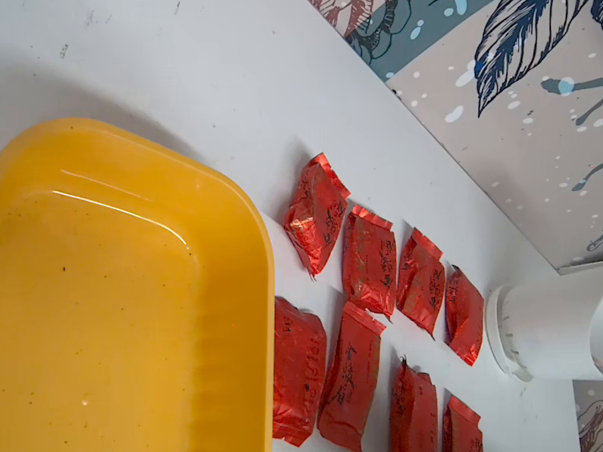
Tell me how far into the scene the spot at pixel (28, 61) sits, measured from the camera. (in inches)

10.0

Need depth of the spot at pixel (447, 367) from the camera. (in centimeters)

53.3

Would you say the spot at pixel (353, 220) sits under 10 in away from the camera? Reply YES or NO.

NO.

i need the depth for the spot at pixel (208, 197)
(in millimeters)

271

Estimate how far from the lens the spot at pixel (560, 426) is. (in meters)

0.731

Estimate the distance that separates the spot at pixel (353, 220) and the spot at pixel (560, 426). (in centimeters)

51.5

